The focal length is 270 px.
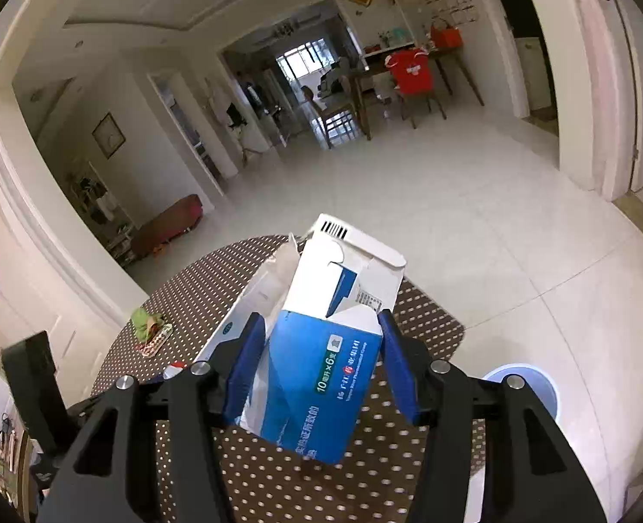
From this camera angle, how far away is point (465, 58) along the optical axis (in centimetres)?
213.1

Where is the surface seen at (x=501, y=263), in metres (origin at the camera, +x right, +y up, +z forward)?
(0.820, -0.015, 1.023)

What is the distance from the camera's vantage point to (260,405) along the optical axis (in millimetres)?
107

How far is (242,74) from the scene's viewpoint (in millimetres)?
4121

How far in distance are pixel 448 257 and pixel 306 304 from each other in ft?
4.088

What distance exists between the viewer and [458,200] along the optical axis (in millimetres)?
1444

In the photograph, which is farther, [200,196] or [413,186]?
[200,196]

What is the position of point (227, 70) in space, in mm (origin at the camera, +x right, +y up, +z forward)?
(-1667, 3377, 3640)

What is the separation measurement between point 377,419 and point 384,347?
0.370ft

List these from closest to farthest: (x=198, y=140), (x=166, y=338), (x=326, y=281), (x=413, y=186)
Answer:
(x=326, y=281)
(x=166, y=338)
(x=413, y=186)
(x=198, y=140)

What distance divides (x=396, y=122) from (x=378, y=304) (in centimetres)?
340.7

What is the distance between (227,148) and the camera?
13.523 feet

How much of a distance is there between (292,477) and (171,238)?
385.2 cm

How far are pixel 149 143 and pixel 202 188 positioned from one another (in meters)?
1.009

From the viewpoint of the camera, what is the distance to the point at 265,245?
0.420 meters

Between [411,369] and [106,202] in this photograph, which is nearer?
[411,369]

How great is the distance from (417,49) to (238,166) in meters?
3.451

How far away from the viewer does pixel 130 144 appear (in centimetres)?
271.9

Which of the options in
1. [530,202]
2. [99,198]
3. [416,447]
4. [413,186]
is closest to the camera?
[416,447]

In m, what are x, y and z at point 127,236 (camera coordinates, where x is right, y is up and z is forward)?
(-2.965, 0.362, 3.297)

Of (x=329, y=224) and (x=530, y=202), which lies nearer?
(x=329, y=224)

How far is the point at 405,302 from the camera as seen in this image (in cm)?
26.5

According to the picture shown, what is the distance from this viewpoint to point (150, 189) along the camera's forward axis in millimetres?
3154
